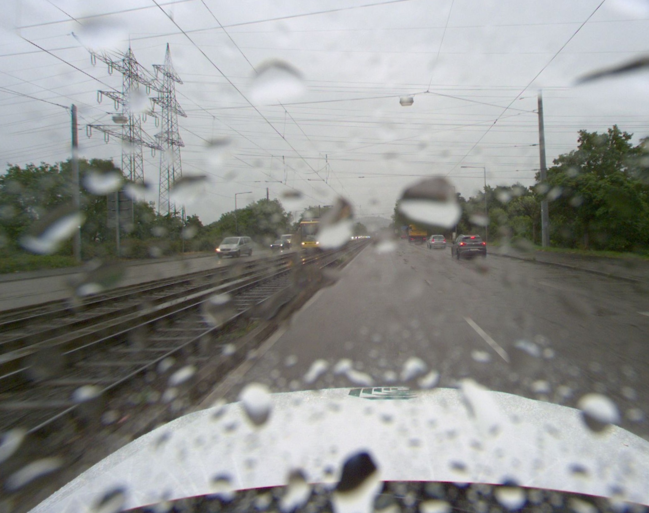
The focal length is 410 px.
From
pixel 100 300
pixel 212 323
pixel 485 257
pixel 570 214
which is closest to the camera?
pixel 212 323

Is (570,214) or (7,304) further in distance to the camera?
(570,214)

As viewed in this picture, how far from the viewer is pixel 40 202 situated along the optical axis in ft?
127

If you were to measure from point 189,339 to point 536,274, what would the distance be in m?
11.7

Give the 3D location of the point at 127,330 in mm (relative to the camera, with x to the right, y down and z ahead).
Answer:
(-3626, 1339, 8349)

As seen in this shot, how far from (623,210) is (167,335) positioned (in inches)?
827

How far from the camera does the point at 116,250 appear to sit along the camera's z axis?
121 ft

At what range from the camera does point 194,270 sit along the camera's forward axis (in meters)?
22.6

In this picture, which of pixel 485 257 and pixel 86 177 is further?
pixel 86 177

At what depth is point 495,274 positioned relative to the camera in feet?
47.1

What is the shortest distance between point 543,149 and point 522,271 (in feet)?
54.3

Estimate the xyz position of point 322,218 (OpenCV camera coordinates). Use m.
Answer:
(-0.01, -3.87, 41.95)

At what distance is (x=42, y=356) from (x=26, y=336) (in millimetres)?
2423

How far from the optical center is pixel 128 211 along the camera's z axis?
121 feet

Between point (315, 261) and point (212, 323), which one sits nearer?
point (212, 323)

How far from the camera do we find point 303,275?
56.4 feet

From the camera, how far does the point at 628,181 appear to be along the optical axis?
1935cm

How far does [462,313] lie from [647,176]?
41.9ft

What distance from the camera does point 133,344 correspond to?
734 cm

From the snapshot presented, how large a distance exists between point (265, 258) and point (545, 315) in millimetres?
23980

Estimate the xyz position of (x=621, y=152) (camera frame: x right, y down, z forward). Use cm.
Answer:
(2146, -734, 2662)

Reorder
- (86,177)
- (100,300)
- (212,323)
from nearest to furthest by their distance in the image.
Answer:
(212,323) < (100,300) < (86,177)

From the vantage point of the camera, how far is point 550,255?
20.9 m
